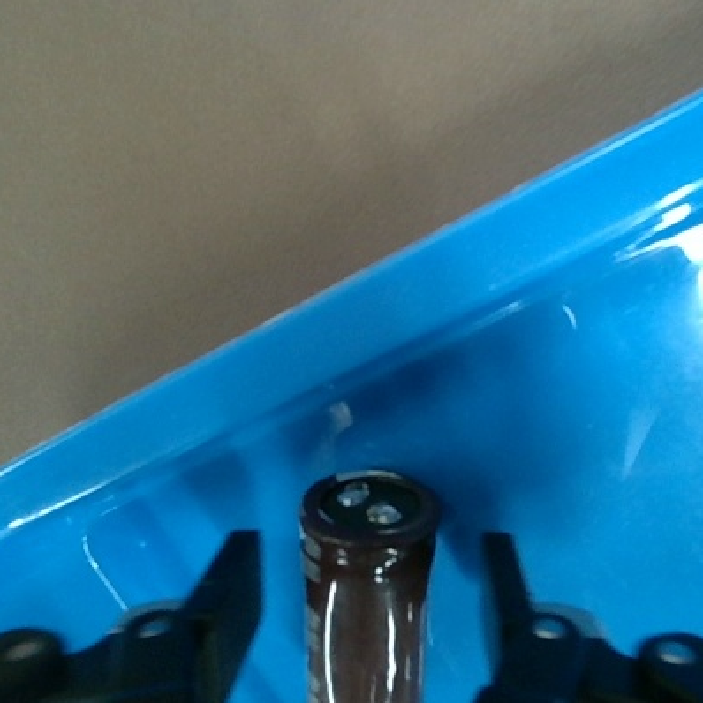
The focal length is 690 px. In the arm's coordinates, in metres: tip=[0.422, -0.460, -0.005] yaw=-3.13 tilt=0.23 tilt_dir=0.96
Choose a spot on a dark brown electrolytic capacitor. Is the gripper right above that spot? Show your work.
Dark brown electrolytic capacitor: at (366, 608)
Spot straight below the gripper: (368, 591)
Error right in the image ~ 0.007 m
Error up in the image ~ 0.022 m (measured in the arm's xy plane; from this camera angle, the point appears below the landing spot)
Image right, in the arm's axes = (cos(yaw), sin(yaw)) = (cos(-3.13), sin(-3.13)) = (-1.000, -0.012)
Image up, in the arm's axes = (-sin(yaw), cos(yaw)) = (0.012, -1.000)
Move = error right * image right + error up * image up = 0.007 * (-1.000, -0.012) + 0.022 * (0.012, -1.000) = (-0.007, -0.022) m
New position = tip + move = (0.422, -0.460) + (-0.007, -0.022) = (0.415, -0.482) m
Distance to move = sqrt((-0.007)**2 + (-0.022)**2) = 0.023 m
Lined up (within 0.02 m)? 0.023 >= 0.02, so no
